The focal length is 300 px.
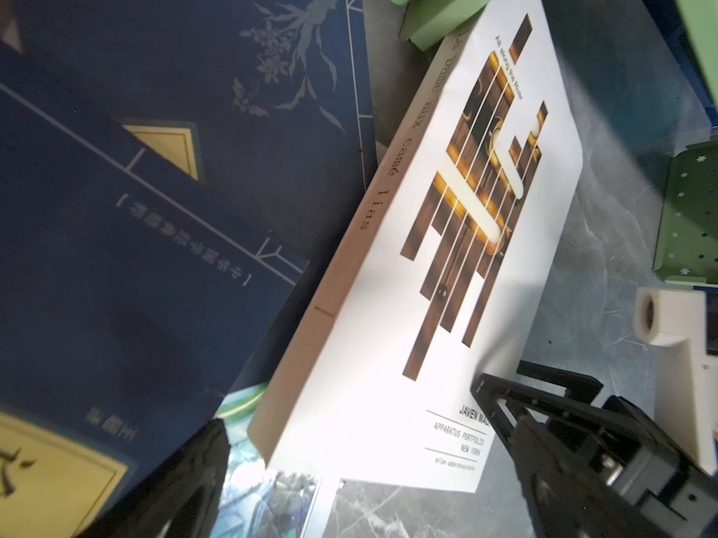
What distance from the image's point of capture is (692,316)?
15.2 centimetres

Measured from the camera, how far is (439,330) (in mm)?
163

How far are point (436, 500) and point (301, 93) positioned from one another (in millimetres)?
271

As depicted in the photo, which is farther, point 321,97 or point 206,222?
point 321,97

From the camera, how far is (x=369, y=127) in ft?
0.532

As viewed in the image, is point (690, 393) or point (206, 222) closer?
point (206, 222)

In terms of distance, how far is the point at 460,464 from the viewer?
184mm

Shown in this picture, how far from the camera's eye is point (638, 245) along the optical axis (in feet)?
1.293

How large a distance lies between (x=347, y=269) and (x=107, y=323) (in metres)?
0.085

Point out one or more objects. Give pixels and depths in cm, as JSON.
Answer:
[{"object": "navy books", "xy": [92, 279], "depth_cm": 10.4}]

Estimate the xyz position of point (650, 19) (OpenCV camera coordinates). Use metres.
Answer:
(0.386, -0.309, 0.377)

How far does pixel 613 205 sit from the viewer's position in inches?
13.82

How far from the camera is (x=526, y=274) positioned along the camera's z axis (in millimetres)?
216

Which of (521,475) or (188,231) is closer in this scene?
(521,475)

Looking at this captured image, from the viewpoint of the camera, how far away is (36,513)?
99 mm

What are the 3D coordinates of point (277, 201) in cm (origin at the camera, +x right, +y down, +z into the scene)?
(-3.8, -2.9, 14.2)

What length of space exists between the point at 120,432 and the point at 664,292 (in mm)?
259

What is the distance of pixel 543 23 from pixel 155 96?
0.736 ft
